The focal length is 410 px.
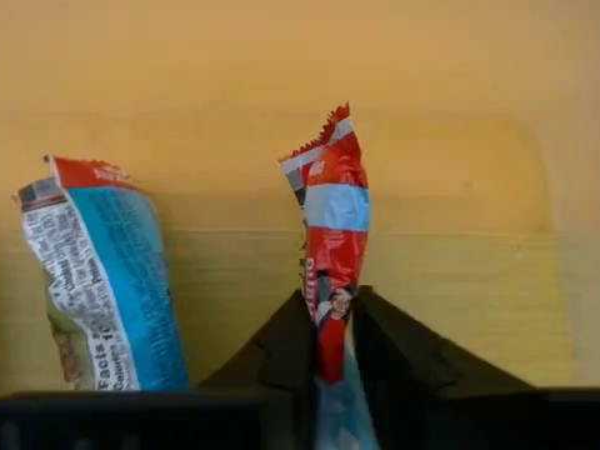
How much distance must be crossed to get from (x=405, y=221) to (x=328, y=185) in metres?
0.05

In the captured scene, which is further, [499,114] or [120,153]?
[499,114]

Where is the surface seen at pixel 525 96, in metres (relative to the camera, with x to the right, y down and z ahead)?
(0.084, -0.048, 0.152)

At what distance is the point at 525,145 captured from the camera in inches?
5.90

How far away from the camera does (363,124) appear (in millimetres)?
140

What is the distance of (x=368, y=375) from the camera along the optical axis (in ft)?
0.29

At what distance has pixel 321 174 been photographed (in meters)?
0.10

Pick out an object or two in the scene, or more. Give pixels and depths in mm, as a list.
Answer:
- granola bar [334,225]: 92 mm

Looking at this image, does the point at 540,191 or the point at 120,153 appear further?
the point at 540,191

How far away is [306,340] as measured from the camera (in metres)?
0.07

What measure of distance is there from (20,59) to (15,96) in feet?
0.04

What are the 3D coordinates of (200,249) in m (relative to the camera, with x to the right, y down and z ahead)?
(-0.031, 0.008, 0.126)

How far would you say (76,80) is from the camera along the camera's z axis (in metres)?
0.12

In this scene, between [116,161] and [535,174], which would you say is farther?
[535,174]

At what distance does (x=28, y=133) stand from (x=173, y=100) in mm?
45

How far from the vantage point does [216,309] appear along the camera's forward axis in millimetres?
125

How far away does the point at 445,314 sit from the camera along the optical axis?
13.8 cm

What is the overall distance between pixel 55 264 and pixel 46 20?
0.08 meters
